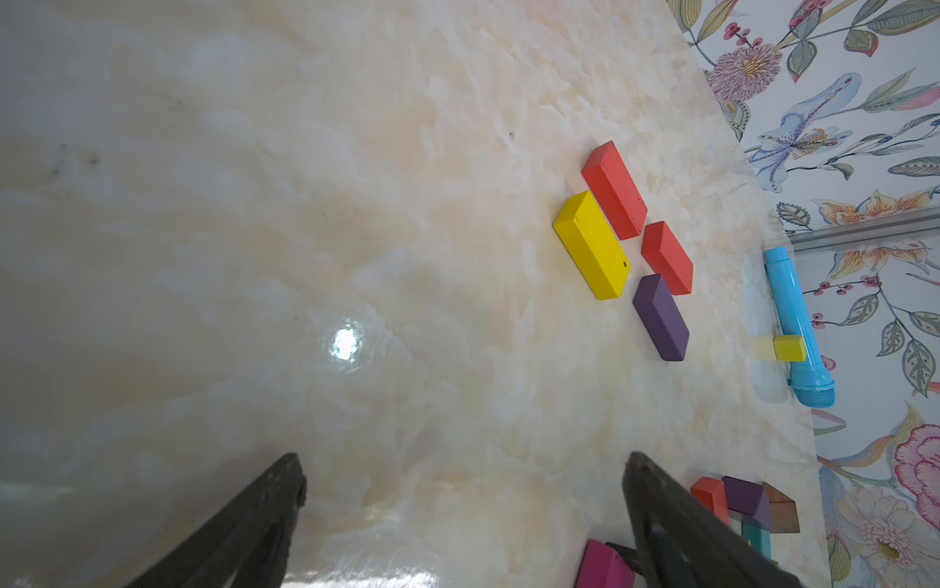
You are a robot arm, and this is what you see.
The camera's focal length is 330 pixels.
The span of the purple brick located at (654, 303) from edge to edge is 0.031 meters.
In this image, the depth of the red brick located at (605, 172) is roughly 0.219 meters.
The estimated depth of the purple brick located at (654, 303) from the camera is 0.237 meters.
